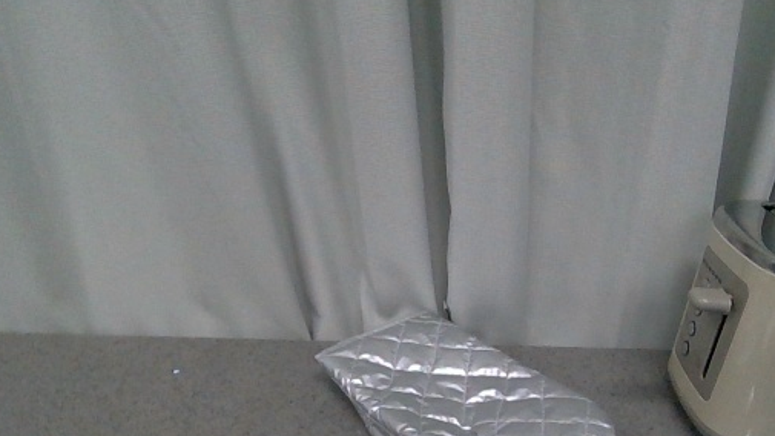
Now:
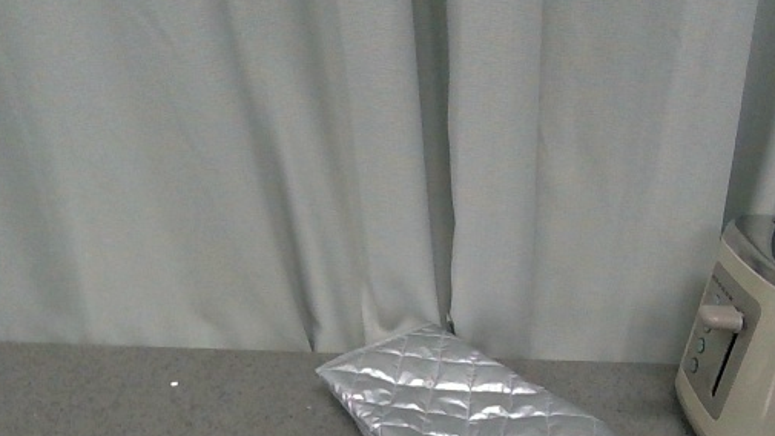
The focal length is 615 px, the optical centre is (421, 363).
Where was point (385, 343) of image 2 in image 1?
[384, 330]
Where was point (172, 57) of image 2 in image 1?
[172, 49]
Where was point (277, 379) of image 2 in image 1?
[277, 367]
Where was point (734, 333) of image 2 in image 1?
[723, 315]
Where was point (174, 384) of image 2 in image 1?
[176, 372]
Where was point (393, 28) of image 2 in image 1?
[388, 18]
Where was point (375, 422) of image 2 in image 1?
[373, 406]
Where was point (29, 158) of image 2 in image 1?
[32, 150]
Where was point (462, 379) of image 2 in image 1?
[459, 364]
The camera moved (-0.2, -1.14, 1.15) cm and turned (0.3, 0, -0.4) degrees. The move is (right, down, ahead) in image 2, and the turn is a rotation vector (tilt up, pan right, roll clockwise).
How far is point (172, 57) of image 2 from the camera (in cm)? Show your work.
Same point in image 1: (172, 49)
Lens distortion: small
With the camera's turn undone = (172, 49) rotated by (-0.3, 0, 0.4) degrees = (175, 51)
Shift in y = 51 - 57 = -6 px, too small to triangulate
Depth by eye ~ 51.4 cm
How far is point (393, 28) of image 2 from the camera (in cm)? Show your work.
Same point in image 1: (388, 18)
Lens distortion: small
With the camera's turn undone = (388, 18) rotated by (-0.3, 0, 0.4) degrees = (390, 22)
Shift in y = 22 - 28 = -6 px, too small to triangulate
Depth by eye ~ 48.8 cm
